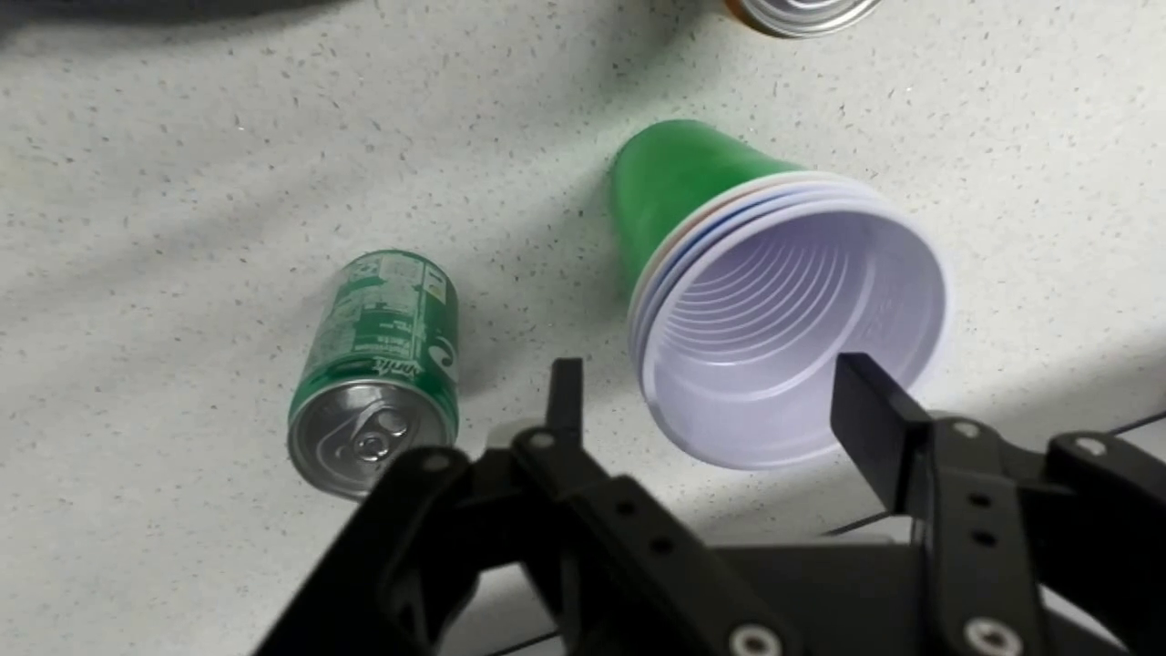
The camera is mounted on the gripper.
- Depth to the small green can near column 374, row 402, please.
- 22.3 cm.
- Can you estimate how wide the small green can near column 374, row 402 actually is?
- 5.7 cm.
